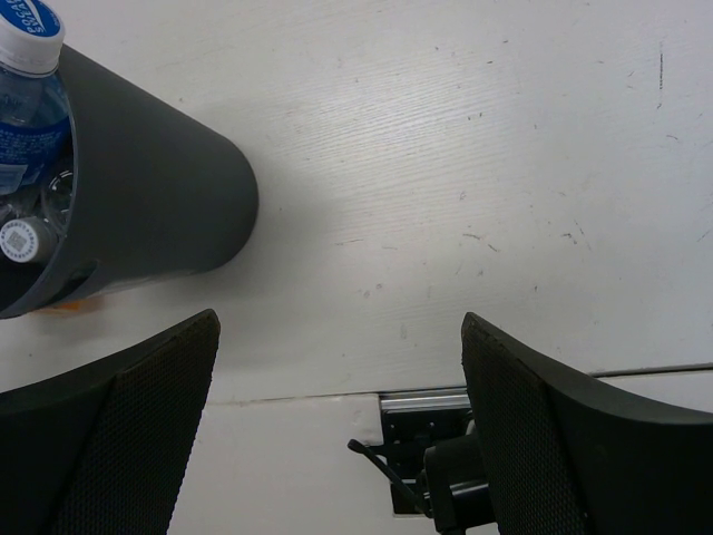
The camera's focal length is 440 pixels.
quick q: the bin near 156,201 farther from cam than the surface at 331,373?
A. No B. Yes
A.
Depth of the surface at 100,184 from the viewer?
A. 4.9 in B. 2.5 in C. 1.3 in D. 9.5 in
D.
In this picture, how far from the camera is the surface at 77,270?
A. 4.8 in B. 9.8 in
B.
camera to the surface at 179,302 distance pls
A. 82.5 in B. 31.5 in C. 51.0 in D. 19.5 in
D.
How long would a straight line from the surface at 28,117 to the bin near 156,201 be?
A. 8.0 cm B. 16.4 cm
A.
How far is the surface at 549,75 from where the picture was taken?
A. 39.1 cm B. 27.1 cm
A.
